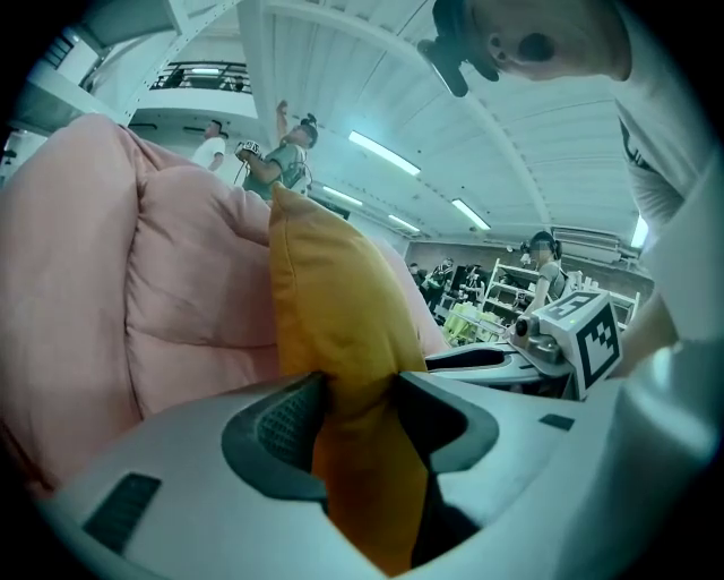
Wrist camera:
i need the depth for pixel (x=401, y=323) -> 10.6 centimeters
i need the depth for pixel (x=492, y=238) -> 417.0 centimeters
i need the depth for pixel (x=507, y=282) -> 320.9 centimeters
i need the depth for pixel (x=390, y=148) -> 253.5 centimeters
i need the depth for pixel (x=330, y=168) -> 382.5 centimeters
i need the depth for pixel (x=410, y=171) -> 241.4 centimeters
